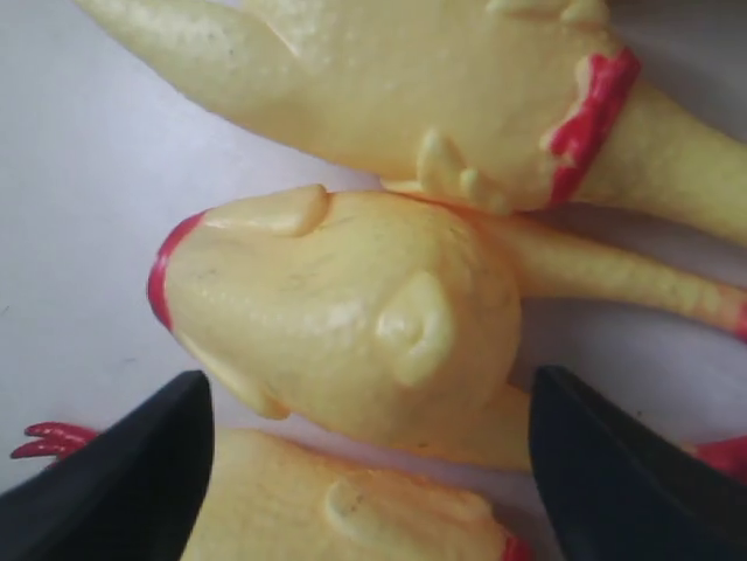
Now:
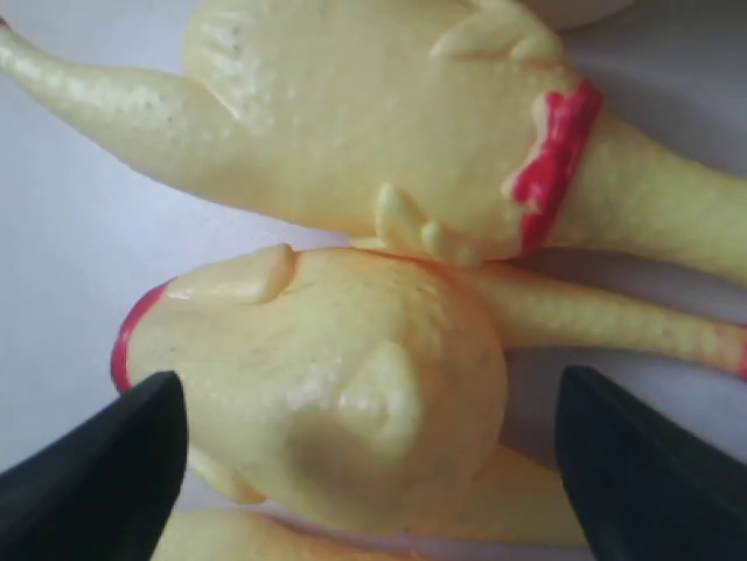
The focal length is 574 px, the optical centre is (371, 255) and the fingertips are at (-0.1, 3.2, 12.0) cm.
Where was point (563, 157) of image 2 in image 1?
[600, 116]
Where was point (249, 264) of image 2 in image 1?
[285, 200]
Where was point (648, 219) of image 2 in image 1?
[671, 181]
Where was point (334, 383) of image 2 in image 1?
[374, 304]
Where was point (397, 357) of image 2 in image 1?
[433, 285]
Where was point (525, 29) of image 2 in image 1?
out of view
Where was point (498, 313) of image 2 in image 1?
[519, 262]
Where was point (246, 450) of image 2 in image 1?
[284, 362]
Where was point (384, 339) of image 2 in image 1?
[421, 269]
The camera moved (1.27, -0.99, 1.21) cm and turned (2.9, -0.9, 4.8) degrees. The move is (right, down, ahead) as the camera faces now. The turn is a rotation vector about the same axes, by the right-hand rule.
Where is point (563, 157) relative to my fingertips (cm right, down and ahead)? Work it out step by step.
Same point in image 1: (600, 116)
Lens distortion: small
With the camera's turn undone = (600, 116) rotated by (-2.9, 0.9, -4.8) degrees = (597, 127)
Parallax in x = 597 - 563 = 34 px
Pixels from centre = 597 - 371 = 226 px
Depth = (focal length * move right - pixels from centre * move ahead) / parallax = (574 * 1.27 - 226 * 1.21) / 34 = (728.98 - 273.46) / 34 = 455.52 / 34 = 13.4 cm
Right of the camera = (x - centre x) * depth / focal length = (563 - 371) * 13.4 / 574 = 4.5 cm
Down from the camera = (y - centre y) * depth / focal length = (157 - 255) * 13.4 / 574 = -2.3 cm
Offset = (right, down, depth) - fingertips = (4.5, -2.3, 13.4) - (-0.1, 3.2, 12.0) = (4.6, -5.5, 1.4) cm
Between the fingers? no
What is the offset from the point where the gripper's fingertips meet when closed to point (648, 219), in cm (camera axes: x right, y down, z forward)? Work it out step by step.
Same point in image 1: (671, 181)
Lens distortion: small
With the camera's turn undone = (671, 181) rotated by (-2.9, 0.9, -4.8) degrees = (675, 185)
Parallax in y = 185 - 219 = -34 px
Pixels from centre = 185 - 255 = -70 px
Depth = (focal length * move down - pixels from centre * move ahead) / parallax = (574 * (-0.99) - (-70) * 1.21) / (-34) = (-568.26 - (-84.7)) / (-34) = -483.56 / (-34) = 14.2 cm
Right of the camera = (x - centre x) * depth / focal length = (648 - 371) * 14.2 / 574 = 6.9 cm
Down from the camera = (y - centre y) * depth / focal length = (219 - 255) * 14.2 / 574 = -0.9 cm
Offset = (right, down, depth) - fingertips = (6.9, -0.9, 14.2) - (-0.1, 3.2, 12.0) = (7.0, -4.1, 2.2) cm
Between the fingers? no
